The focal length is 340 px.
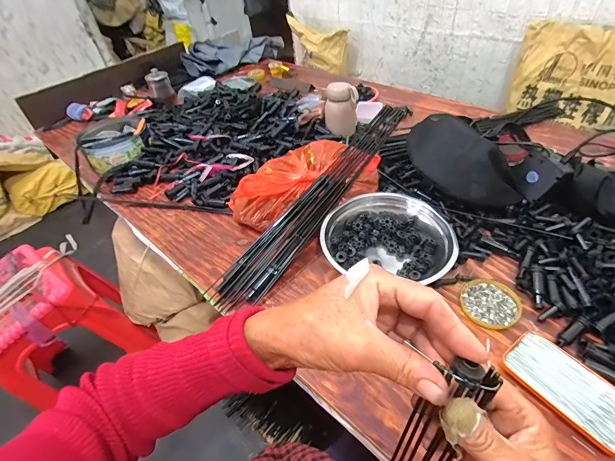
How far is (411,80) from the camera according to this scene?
2.010 m

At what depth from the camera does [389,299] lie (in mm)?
230

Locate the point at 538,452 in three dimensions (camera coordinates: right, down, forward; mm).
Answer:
(150, 144, 220)

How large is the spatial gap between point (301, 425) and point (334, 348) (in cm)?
102.8

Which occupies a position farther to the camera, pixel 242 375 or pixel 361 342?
pixel 242 375

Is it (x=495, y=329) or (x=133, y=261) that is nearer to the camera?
(x=495, y=329)

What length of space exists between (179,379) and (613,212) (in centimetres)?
67.8

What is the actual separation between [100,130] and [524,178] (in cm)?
111.9

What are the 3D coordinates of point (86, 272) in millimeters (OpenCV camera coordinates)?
(-794, 151, 1216)

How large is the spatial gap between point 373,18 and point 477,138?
1670mm

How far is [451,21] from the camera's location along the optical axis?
169.1 centimetres

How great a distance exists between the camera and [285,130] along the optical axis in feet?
2.997

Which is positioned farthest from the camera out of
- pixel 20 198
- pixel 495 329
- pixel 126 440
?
pixel 20 198

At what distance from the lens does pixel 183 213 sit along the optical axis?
778 mm

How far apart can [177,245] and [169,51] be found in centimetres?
108.1

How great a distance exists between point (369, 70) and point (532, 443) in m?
2.319

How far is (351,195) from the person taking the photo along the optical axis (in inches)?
26.22

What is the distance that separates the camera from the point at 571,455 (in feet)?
1.282

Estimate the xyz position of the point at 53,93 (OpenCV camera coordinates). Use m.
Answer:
(-0.863, -0.466, 1.147)

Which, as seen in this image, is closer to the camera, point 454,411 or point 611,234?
point 454,411

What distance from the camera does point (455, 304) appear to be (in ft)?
1.780

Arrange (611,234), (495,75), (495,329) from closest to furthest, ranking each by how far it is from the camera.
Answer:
(495,329) < (611,234) < (495,75)

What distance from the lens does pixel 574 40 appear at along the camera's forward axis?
1276mm
